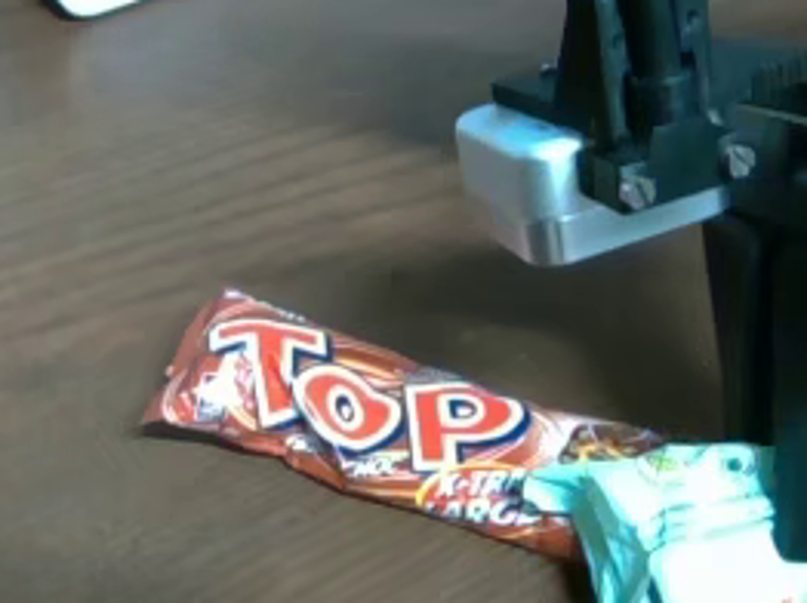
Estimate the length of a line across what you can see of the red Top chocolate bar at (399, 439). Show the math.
Physical span ≈ 3.9 cm
Endpoints: (379, 499), (424, 368)
Span in pixels = √((424 − 379)² + (499 − 368)²) = 139 px
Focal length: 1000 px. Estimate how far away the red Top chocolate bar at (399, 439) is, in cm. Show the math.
Depth = focal length × physical span ÷ span in pixels = 1000 × 3.9 ÷ 139 = 28.1 cm
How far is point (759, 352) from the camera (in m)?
0.223
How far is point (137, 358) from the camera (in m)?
0.308
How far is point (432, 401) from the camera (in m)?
0.270
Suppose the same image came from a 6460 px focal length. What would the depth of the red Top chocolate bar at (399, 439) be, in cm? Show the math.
Depth = focal length × physical span ÷ span in pixels = 6460 × 3.9 ÷ 139 = 181.3 cm
